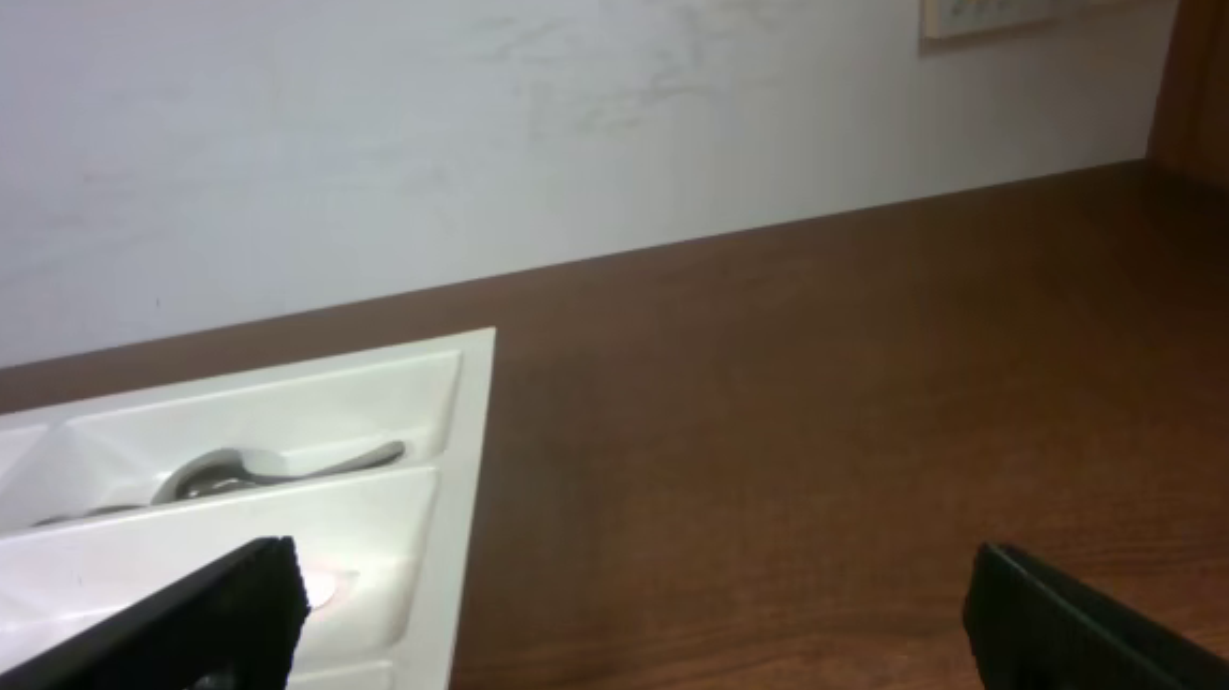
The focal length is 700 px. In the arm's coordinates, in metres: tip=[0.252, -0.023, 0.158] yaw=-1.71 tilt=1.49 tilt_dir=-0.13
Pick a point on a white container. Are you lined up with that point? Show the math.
White container: at (54, 461)
Where the gripper would land if it went straight down: below the picture
Gap right in the picture ≈ -0.351 m
Gap up in the picture ≈ 0.239 m
Picture right, in the arm's axes = (cos(yaw), sin(yaw)) = (cos(-1.71), sin(-1.71)) = (-0.139, -0.990)
Picture up, in the arm's axes = (-sin(yaw), cos(yaw)) = (0.990, -0.139)
Move = gap right · picture right + gap up · picture up = -0.351 · (-0.139, -0.990) + 0.239 · (0.990, -0.139) = (0.285, 0.314) m
New position = tip + move = (0.252, -0.023) + (0.285, 0.314) = (0.537, 0.291) m
Distance to move = √(0.285² + 0.314²) = 0.424 m
Lined up (within 0.02 m)? 0.424 ≥ 0.02, so no
